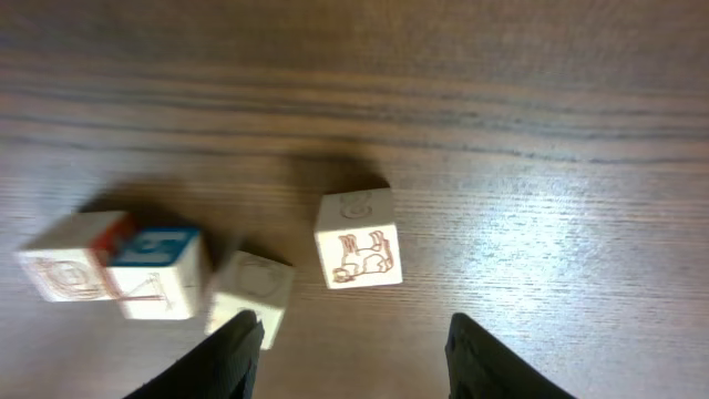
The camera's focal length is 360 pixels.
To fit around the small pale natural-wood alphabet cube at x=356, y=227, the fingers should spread 30 millimetres.
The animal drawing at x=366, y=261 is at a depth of 139 millimetres.
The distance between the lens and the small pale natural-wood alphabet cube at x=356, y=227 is 133 millimetres.
